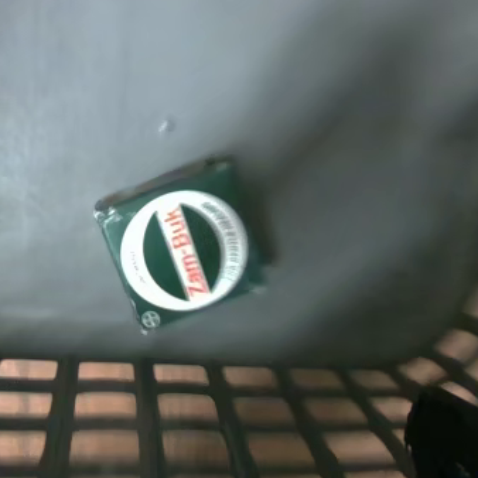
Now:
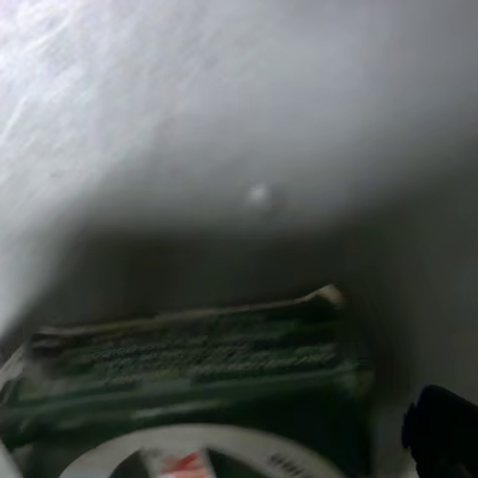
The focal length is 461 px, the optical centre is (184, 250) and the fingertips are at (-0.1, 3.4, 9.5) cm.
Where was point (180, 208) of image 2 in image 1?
[136, 138]
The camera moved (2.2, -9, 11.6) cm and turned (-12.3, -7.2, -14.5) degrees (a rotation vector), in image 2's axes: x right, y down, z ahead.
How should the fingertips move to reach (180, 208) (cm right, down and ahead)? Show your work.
Match in image 1: (136, 138)
Lens distortion: small
With the camera's turn undone = (136, 138) rotated by (12.3, 7.2, 14.5) degrees = (237, 25)
Shift in y = 25 - 208 = -183 px
Pixels from centre = 25 - 250 = -225 px
Depth = (focal length * move down - pixels from centre * move ahead) / shift = (461 * (-9) - (-225) * 11.6) / (-183) = (-4149 - (-2610)) / (-183) = -1539 / (-183) = 8.4 cm
Right of the camera = (x - centre x) * depth / focal length = (180 - 184) * 8.4 / 461 = -0.1 cm
Down from the camera = (y - centre y) * depth / focal length = (208 - 250) * 8.4 / 461 = -0.8 cm
Offset = (right, down, depth) - fingertips = (-0.1, -0.8, 8.4) - (-0.1, 3.4, 9.5) = (0.0, -4.2, -1.1) cm
Between the fingers? no
